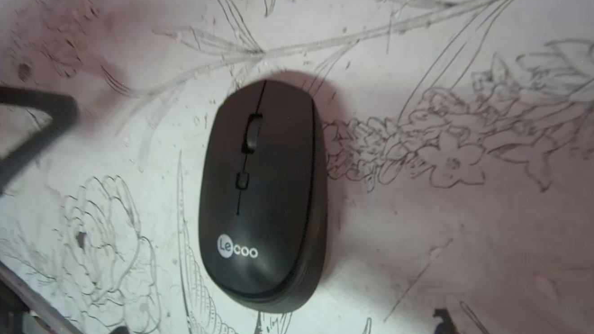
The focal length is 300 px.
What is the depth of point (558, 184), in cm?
9.8
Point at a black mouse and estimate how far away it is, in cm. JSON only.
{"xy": [262, 213], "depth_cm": 12.2}
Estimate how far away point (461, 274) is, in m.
0.113
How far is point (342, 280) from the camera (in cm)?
13.7
